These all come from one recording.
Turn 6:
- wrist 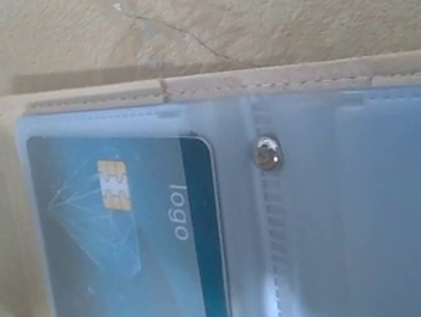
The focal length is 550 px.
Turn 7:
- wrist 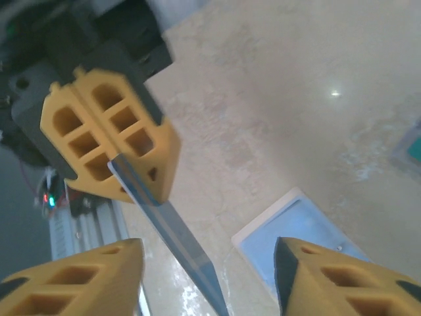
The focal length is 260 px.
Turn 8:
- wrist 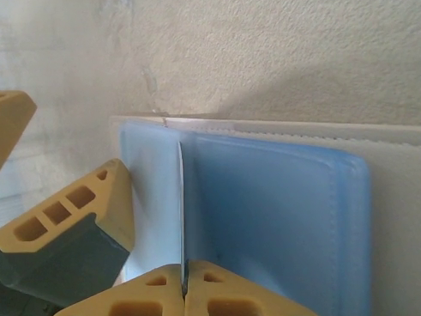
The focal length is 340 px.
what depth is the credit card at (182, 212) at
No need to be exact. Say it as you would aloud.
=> five inches
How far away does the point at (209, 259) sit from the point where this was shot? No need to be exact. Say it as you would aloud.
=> five inches
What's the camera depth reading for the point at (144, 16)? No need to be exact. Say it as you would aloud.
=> five inches
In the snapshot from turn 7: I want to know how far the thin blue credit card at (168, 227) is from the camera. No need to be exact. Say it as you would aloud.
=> four inches
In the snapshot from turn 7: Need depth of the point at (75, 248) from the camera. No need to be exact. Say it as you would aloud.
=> sixteen inches
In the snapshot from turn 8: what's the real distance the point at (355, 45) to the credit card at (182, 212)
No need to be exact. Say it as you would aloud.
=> three inches
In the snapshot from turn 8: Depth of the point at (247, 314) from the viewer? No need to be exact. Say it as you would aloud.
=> three inches
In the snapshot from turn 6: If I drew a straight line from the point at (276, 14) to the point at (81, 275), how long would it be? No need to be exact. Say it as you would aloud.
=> three inches
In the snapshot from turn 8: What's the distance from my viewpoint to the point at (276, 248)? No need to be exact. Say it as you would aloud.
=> four inches
